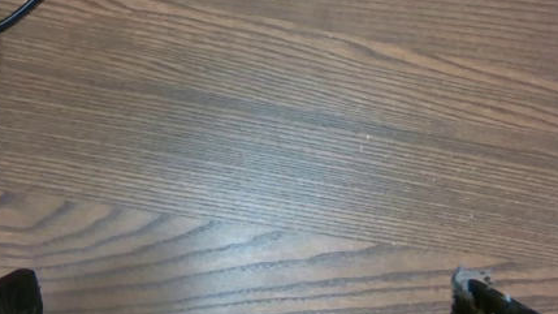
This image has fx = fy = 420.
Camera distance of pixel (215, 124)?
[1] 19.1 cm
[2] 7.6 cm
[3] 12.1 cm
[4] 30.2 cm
[4]
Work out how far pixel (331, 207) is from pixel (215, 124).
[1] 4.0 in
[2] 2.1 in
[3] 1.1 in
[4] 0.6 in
[1]
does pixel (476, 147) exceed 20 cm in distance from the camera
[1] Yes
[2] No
[1]
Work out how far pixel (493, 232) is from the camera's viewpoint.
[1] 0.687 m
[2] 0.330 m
[2]
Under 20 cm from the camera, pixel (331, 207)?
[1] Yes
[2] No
[2]
